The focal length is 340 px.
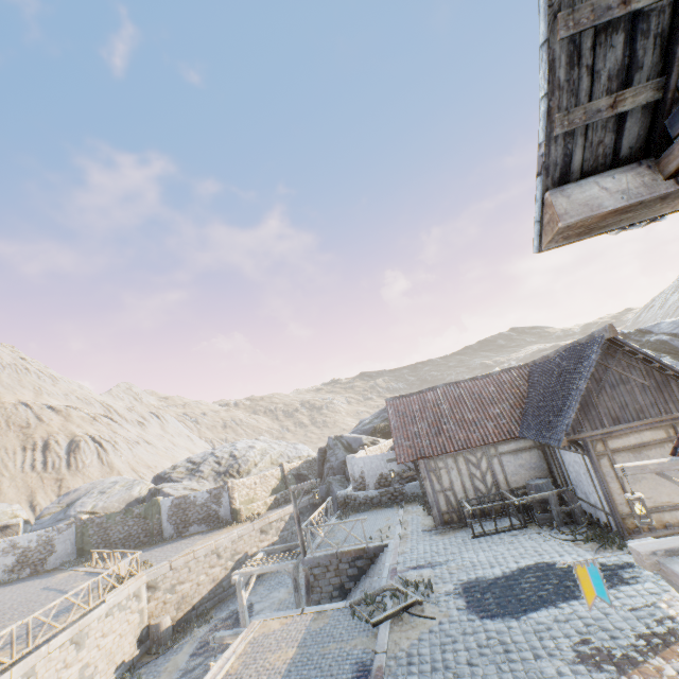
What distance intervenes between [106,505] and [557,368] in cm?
3599

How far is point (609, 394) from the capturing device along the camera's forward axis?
35.5 ft

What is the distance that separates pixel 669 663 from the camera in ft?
18.8

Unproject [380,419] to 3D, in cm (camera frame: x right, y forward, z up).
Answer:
(458, 3803, -897)

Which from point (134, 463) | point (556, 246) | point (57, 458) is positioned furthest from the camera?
point (134, 463)

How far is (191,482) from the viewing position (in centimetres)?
3278

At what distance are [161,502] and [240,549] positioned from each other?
8.82 metres

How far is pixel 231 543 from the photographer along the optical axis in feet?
74.8

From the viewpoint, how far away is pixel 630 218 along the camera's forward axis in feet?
7.28

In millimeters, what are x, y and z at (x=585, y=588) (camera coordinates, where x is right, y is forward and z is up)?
(3001, 4148, -3040)

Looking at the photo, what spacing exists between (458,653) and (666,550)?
5597 millimetres

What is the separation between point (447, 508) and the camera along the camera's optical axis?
1477cm

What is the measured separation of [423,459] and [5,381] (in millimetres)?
89901

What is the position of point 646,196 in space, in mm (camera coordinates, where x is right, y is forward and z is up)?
(1811, 2002, 841)

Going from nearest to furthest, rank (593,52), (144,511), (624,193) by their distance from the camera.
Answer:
(593,52), (624,193), (144,511)

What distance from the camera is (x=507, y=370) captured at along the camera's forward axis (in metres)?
18.0

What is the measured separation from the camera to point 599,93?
1.88 metres

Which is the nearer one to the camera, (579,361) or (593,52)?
(593,52)

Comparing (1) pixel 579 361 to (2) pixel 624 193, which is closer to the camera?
(2) pixel 624 193

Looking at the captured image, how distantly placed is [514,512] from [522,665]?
25.3ft

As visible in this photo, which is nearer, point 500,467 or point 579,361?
point 579,361

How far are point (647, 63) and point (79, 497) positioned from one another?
4443 centimetres

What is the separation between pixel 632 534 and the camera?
32.6 feet
